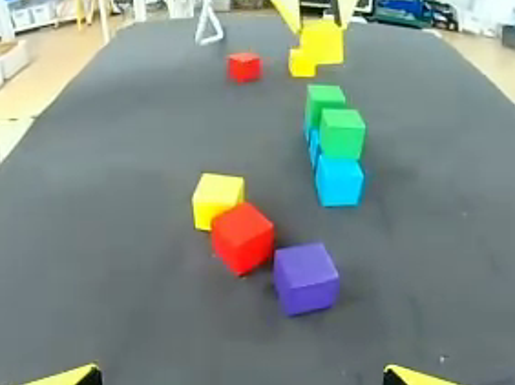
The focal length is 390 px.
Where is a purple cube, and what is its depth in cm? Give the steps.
Position in the image: (305, 276)
Opposite edges: (299, 244), (313, 312)
Size in pixels = √((313 − 299)² + (312 − 244)²) = 69 px
True size ≈ 4.2 cm
Depth = focal length × true size / size in pixels = 390 × 4.2 / 69 = 23.7 cm
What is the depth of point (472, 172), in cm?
34.2
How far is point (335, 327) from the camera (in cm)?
22.6
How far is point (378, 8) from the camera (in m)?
3.458
